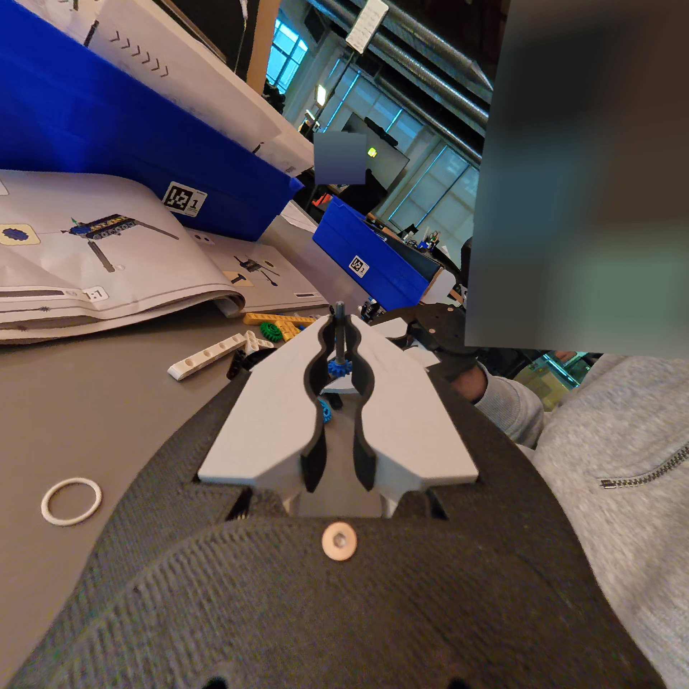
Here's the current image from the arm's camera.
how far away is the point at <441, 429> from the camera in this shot 7.6 centimeters
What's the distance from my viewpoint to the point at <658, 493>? 19.1 centimeters
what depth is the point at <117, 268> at 18.0 centimeters
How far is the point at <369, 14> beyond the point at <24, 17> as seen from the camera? 208.6 centimeters
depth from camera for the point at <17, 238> 16.3 centimeters
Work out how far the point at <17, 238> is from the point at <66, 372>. 9.4 centimeters
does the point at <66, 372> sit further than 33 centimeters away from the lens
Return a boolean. false
